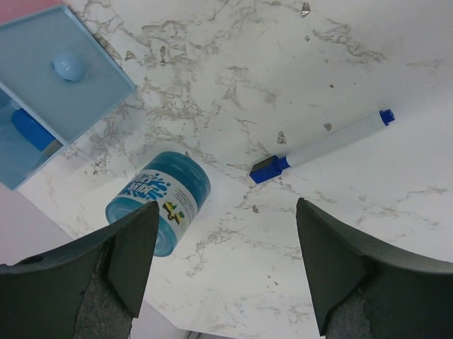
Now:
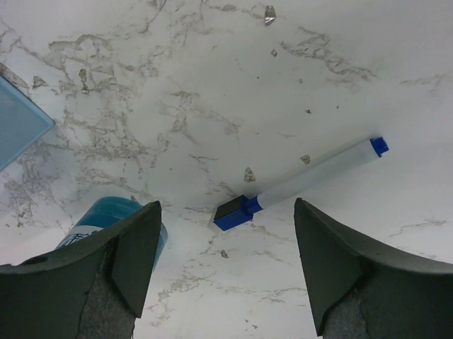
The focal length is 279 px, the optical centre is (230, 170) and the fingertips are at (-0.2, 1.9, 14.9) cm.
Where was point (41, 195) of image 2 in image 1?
[115, 148]
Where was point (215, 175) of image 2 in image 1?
[254, 136]
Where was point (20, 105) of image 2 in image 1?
[113, 73]
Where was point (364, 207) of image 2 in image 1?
[375, 171]
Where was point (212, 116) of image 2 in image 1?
[256, 86]
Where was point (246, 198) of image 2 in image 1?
[277, 157]
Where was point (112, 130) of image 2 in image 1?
[178, 95]
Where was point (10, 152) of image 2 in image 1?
[100, 111]
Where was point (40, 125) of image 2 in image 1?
[125, 89]
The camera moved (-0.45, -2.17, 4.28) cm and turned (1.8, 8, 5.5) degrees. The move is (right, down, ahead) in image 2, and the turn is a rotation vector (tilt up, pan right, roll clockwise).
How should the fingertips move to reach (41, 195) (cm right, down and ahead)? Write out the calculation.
Match in image 1: (115, 148)
Lens distortion: small
Corrected for the turn = (115, 148) rotated by (-1.8, -8, -5.5) degrees = (65, 169)
Shift in y = 169 - 195 = -26 px
Pixels from centre = 169 - 170 = -1 px
Depth = (focal length * move down - pixels from centre * move ahead) / shift = (279 * (-2.17) - (-1) * 4.28) / (-26) = (-605.43 - (-4.28)) / (-26) = -601.15 / (-26) = 23.1 cm
Right of the camera ~ -15.9 cm
Down from the camera ~ 2.1 cm
Offset = (right, down, depth) - fingertips = (-15.9, 2.1, 23.1) - (-0.2, 1.9, 14.9) = (-15.7, 0.2, 8.2) cm
Between the fingers? no
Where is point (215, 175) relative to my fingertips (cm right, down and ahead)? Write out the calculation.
Match in image 1: (254, 136)
Lens distortion: small
Corrected for the turn = (254, 136) rotated by (-1.8, -8, -5.5) degrees = (212, 145)
Shift in y = 145 - 175 = -30 px
Pixels from centre = 145 - 170 = -25 px
Depth = (focal length * move down - pixels from centre * move ahead) / shift = (279 * (-2.17) - (-25) * 4.28) / (-30) = (-605.43 - (-107)) / (-30) = -498.43 / (-30) = 16.6 cm
Right of the camera = (x - centre x) * depth / focal length = (215 - 230) * 16.6 / 279 = -0.9 cm
Down from the camera = (y - centre y) * depth / focal length = (175 - 170) * 16.6 / 279 = 0.3 cm
Offset = (right, down, depth) - fingertips = (-0.9, 0.3, 16.6) - (-0.2, 1.9, 14.9) = (-0.7, -1.6, 1.7) cm
Between the fingers? no
